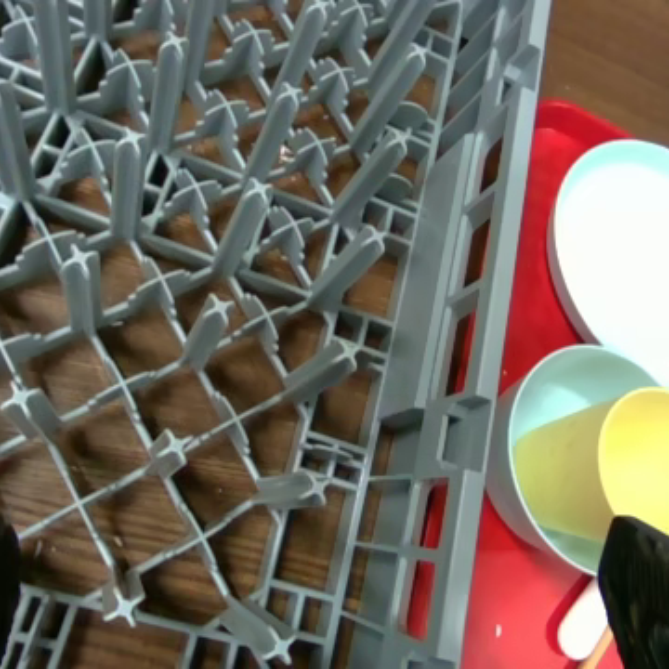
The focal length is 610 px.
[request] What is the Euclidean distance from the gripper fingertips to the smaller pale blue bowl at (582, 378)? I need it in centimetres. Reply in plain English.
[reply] Straight-line range from the fingertips to the smaller pale blue bowl at (582, 378): 29.5 centimetres.
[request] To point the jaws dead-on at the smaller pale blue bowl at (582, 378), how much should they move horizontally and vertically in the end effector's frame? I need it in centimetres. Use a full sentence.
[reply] To center the smaller pale blue bowl at (582, 378) on the tool axis, the gripper moves 15.7 centimetres right and 10.1 centimetres down.
